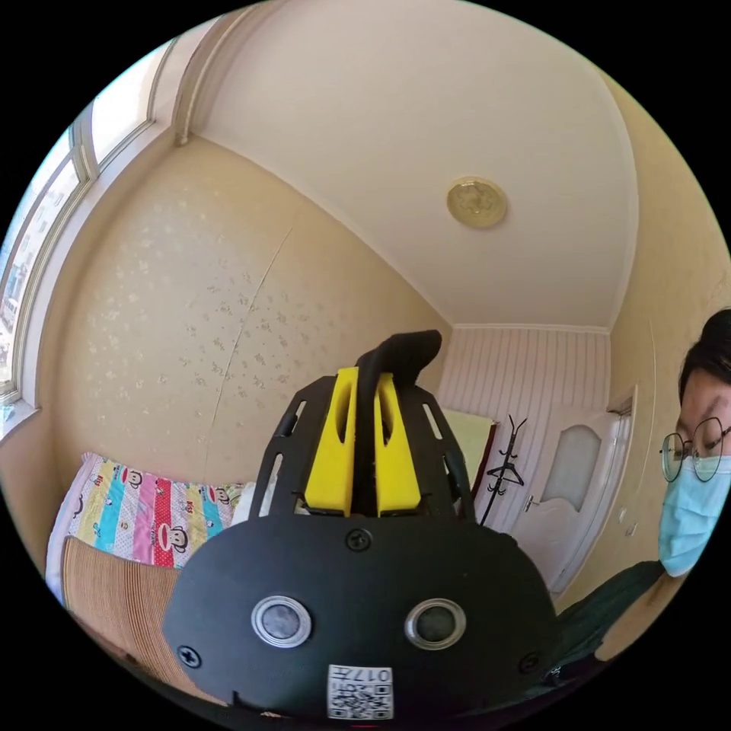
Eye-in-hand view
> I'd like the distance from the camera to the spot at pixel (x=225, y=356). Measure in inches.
Around 51.7 inches.
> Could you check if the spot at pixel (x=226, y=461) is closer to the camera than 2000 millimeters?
Yes.
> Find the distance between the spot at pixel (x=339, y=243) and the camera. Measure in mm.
Around 1816 millimeters.
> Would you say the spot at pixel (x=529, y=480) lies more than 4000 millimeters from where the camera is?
No.
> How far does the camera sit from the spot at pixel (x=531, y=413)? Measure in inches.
Around 91.3 inches.
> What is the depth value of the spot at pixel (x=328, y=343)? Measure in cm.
Around 189.0 centimeters.
